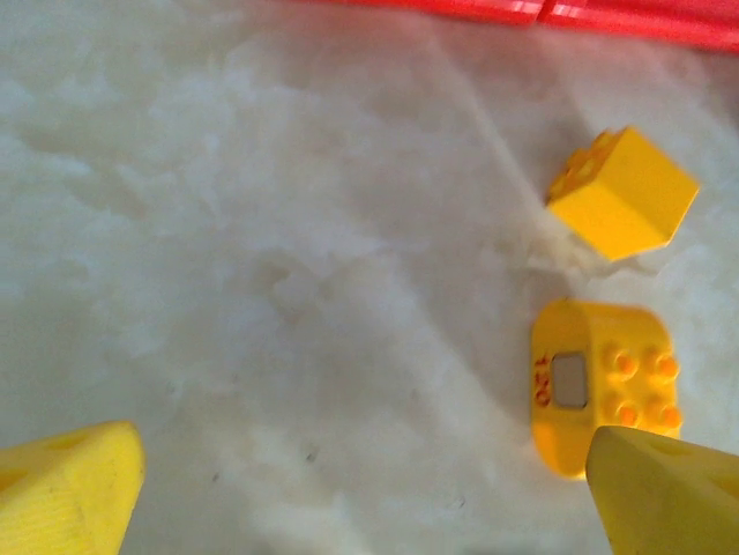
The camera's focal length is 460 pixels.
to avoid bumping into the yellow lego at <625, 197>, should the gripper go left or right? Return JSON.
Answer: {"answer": "left"}
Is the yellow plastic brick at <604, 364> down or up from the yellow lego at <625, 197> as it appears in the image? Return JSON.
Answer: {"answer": "down"}
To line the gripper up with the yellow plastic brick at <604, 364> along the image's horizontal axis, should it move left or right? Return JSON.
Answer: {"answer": "right"}
